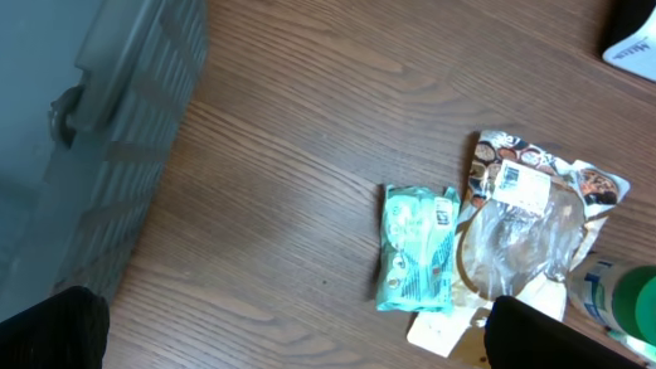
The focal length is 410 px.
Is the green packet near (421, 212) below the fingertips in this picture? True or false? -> false
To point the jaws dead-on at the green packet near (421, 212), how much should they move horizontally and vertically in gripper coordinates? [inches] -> right 4.9 in, down 5.4 in
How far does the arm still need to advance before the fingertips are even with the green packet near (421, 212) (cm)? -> 26.2 cm
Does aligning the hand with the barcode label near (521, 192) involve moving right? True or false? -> true
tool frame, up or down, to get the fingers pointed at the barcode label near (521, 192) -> down
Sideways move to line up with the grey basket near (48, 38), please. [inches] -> left 9.0 in
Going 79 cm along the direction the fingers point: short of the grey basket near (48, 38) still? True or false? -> false
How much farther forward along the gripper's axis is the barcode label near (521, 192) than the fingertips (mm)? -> 266 mm
